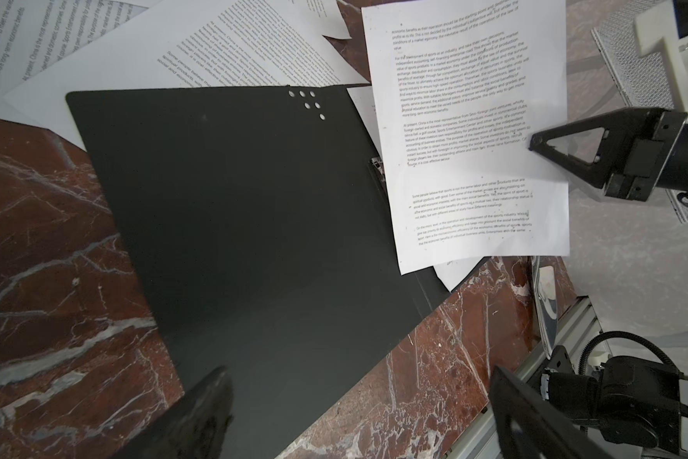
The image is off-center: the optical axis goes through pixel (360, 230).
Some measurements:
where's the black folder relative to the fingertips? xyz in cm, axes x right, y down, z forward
(-10.8, -8.0, 15.5)
